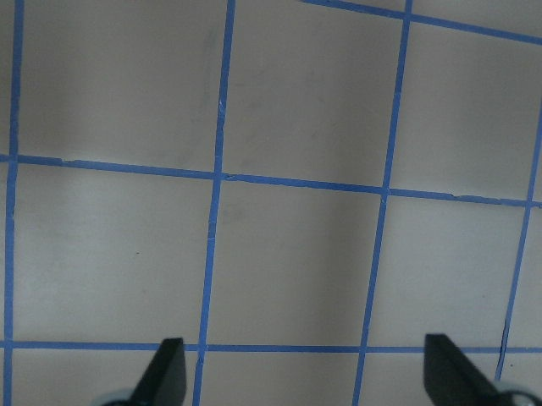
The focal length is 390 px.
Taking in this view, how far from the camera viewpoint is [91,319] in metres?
0.510

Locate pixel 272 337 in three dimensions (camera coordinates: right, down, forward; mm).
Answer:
(-1, 190, 553)

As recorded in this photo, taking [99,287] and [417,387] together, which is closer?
[99,287]

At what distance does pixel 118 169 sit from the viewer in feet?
1.611

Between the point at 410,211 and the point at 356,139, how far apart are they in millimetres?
130

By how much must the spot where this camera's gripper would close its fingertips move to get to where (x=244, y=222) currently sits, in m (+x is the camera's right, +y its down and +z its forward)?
(-0.050, -0.031, 0.365)

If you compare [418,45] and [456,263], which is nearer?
[418,45]

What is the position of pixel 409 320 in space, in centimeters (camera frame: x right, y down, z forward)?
(20.2, 17.5, 58.4)

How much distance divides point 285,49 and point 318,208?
0.696 ft

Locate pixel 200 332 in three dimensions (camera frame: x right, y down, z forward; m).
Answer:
(-0.098, 0.177, 0.535)

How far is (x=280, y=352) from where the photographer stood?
0.558 metres

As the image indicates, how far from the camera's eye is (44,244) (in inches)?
19.25

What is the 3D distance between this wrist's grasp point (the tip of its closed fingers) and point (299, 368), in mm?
445

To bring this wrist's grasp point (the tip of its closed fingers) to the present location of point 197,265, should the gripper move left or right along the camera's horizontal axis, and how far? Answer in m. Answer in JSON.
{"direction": "left", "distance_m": 0.111}

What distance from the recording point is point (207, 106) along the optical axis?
498mm

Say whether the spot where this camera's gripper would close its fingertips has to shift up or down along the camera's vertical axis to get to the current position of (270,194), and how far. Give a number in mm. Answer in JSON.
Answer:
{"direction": "up", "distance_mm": 70}

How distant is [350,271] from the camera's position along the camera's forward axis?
1.833ft

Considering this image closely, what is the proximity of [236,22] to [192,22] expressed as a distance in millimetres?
54

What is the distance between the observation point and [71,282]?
50.0cm

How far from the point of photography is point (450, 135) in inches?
21.87

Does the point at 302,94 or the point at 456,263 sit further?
the point at 456,263

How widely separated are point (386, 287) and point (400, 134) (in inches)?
8.64

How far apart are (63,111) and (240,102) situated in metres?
0.214

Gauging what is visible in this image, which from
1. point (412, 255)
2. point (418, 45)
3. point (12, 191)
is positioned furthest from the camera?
point (412, 255)

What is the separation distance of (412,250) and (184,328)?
339 mm

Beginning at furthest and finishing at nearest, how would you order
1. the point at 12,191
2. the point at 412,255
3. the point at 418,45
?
the point at 412,255 → the point at 418,45 → the point at 12,191

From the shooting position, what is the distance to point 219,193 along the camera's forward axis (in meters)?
0.514
